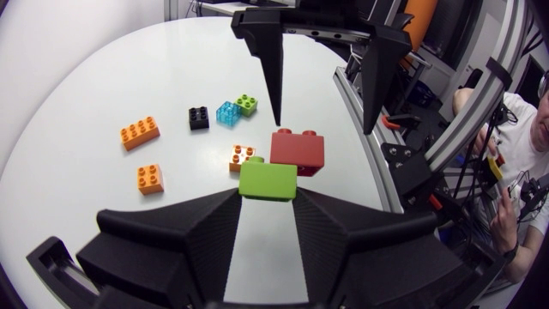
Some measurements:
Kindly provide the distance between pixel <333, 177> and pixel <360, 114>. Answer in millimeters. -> 151 mm
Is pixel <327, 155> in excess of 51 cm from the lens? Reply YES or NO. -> NO
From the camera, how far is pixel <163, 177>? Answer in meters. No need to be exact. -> 0.23 m
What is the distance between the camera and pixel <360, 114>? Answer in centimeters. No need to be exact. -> 35 cm
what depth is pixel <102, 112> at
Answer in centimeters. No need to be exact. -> 29 cm
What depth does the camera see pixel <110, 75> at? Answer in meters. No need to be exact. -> 0.38 m
